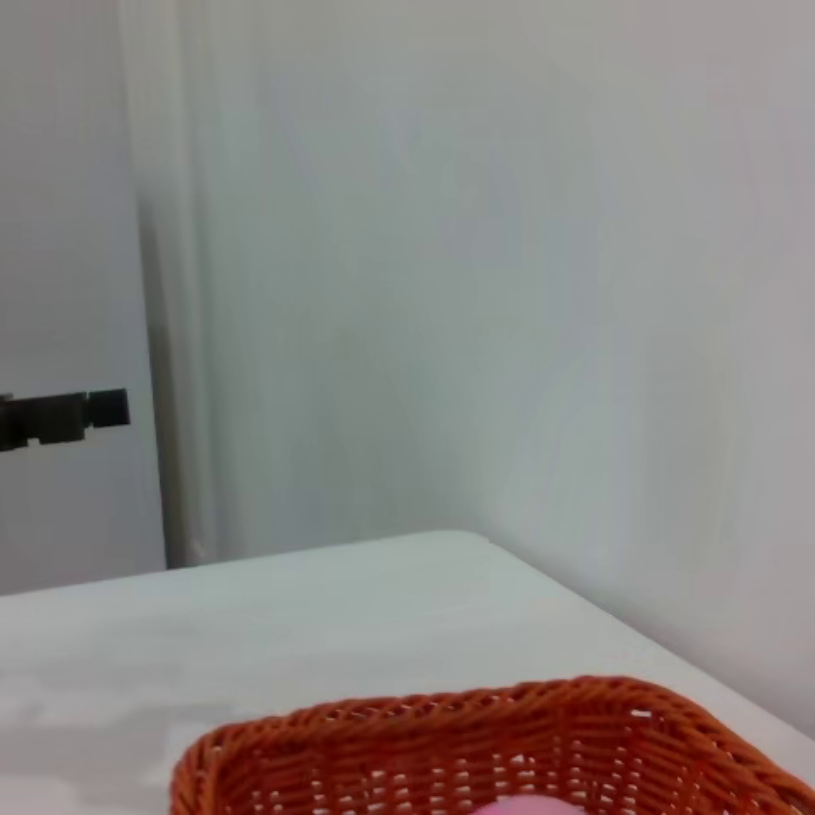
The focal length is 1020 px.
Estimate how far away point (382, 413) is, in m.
1.015
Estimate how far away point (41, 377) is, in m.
1.670
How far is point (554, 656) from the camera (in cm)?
62.1
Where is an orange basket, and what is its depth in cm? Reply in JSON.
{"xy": [605, 746], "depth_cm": 39.5}
